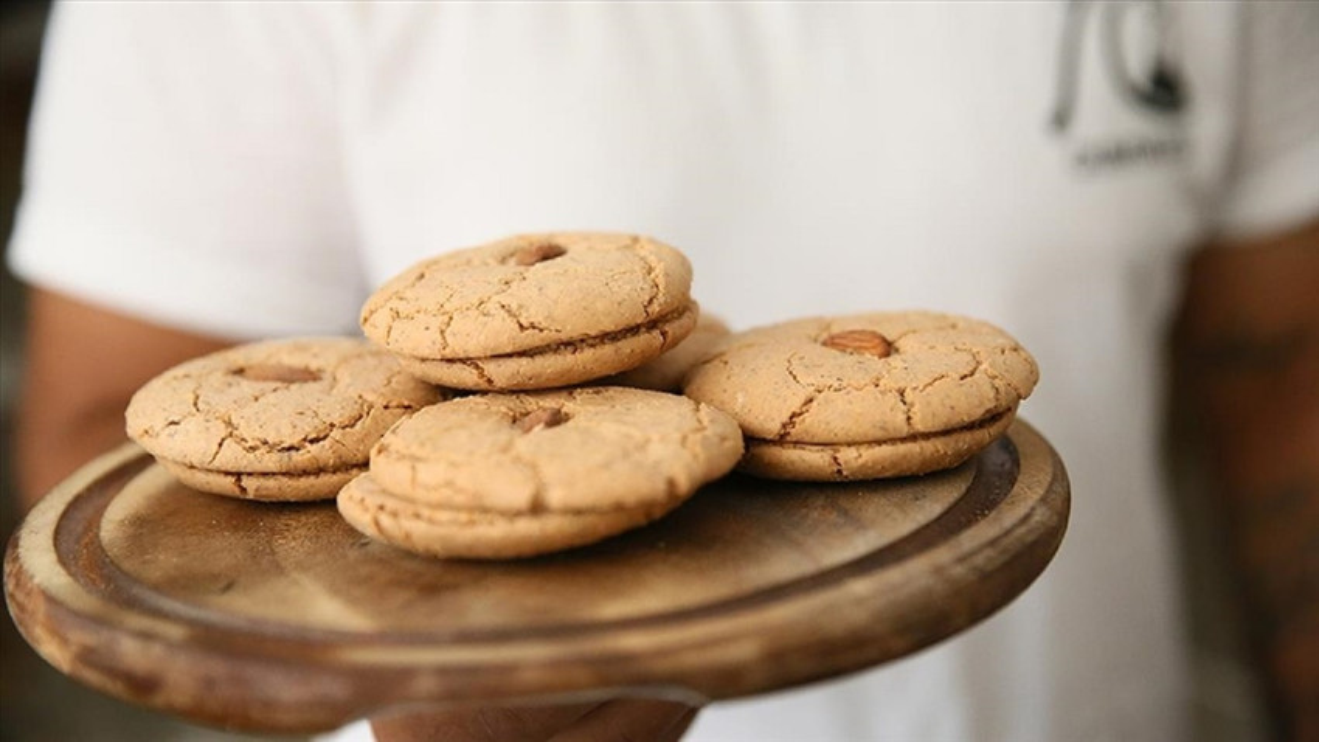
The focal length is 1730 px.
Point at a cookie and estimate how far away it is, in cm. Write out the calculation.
Pixel: (537, 471)
Endpoints: (339, 502), (739, 436)
Size in the image = √((739 − 339)² + (502 − 436)²) = 405 px
Real size ≈ 9.4 cm
Depth = focal length × real size / size in the image = 1730 × 9.4 / 405 = 40.2 cm
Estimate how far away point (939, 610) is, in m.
0.381
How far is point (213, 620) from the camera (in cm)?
38.6
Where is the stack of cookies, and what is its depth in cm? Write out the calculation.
Pixel: (568, 401)
Endpoints: (128, 426), (1034, 376)
Size in the image = √((1034 − 128)² + (426 − 376)²) = 907 px
Real size ≈ 23.0 cm
Depth = focal length × real size / size in the image = 1730 × 23.0 / 907 = 43.9 cm
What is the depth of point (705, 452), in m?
0.407
